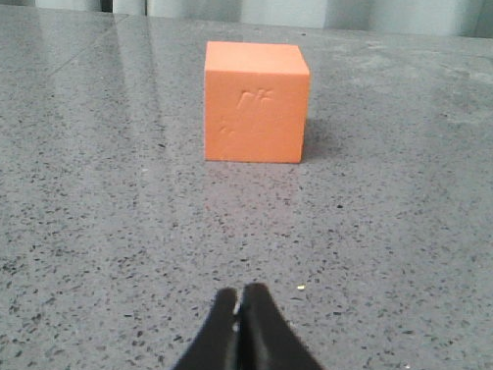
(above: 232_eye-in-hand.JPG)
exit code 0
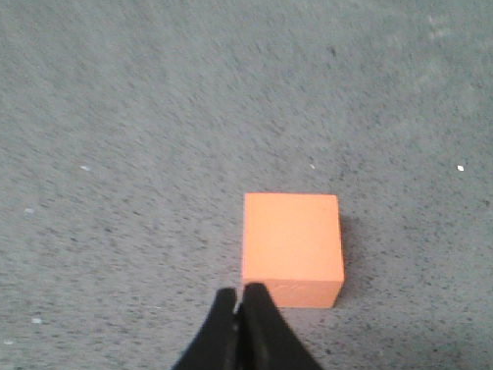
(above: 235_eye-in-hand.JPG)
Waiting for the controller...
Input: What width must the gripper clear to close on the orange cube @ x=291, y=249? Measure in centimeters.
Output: About 6.2 cm
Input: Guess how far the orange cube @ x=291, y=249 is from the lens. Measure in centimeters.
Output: About 30.1 cm
